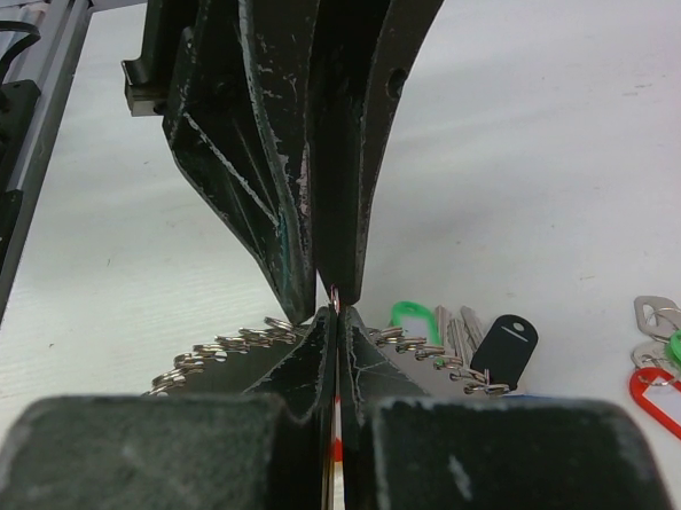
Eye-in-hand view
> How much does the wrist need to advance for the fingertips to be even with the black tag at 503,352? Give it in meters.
0.02m.
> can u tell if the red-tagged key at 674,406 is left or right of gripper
Right.
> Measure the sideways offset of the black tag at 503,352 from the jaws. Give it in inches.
Right: 3in.
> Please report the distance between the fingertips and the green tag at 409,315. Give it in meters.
0.09m.
